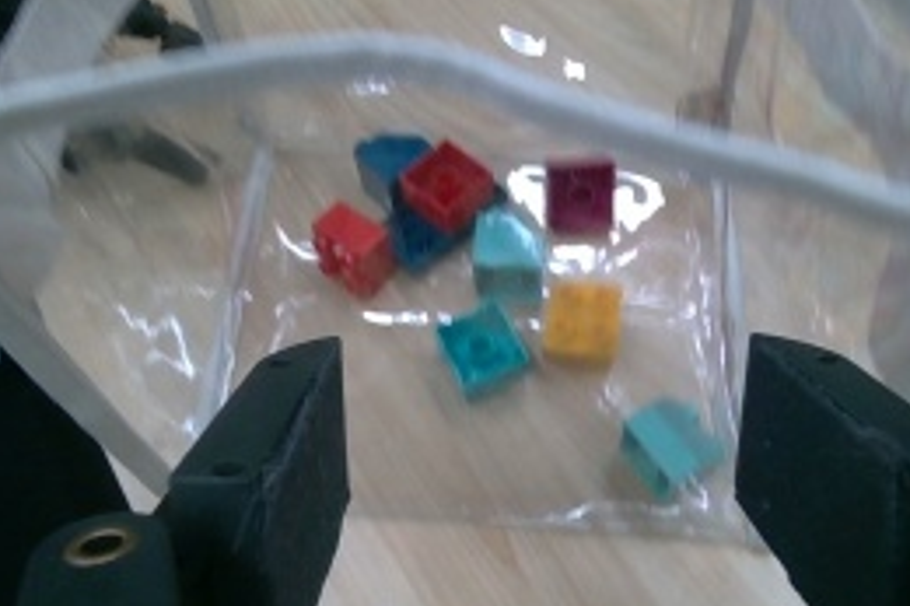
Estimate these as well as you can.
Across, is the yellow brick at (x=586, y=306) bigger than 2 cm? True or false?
true
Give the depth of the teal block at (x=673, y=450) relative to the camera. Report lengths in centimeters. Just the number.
29.2
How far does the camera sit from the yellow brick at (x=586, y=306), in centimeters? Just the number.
33.4
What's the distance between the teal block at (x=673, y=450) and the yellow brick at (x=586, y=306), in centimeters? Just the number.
7.6
